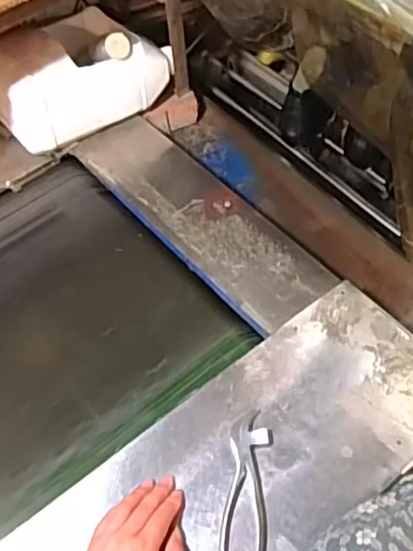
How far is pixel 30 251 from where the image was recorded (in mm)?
913

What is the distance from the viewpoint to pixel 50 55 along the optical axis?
942 millimetres

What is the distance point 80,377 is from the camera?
782mm

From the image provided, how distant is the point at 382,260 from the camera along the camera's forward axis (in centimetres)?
91.3

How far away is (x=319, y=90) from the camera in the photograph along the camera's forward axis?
953 mm

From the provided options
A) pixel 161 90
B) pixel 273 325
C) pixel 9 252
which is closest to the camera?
pixel 273 325

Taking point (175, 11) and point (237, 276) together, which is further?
point (175, 11)

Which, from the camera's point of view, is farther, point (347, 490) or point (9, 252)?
point (9, 252)

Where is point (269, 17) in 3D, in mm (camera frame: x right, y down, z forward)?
(94, -384, 933)

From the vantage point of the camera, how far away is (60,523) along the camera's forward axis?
652 millimetres

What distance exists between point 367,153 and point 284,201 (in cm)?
16.5

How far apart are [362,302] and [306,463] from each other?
0.225m

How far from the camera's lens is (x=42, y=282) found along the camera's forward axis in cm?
86.7

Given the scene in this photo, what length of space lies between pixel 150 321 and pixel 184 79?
18.76 inches

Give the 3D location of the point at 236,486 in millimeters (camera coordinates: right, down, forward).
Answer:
(32, 228, 659)

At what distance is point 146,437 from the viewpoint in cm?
69.2

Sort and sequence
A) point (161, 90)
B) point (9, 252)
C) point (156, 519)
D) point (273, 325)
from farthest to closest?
point (161, 90) > point (9, 252) > point (273, 325) > point (156, 519)

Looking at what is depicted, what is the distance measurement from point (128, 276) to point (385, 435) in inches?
15.52

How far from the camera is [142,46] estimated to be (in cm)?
98.8

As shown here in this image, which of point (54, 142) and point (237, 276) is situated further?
point (54, 142)

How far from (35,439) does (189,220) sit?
36.7 cm

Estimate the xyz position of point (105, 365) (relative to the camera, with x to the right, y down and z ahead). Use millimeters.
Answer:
(-129, 115, 785)

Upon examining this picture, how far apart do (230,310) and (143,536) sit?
310mm
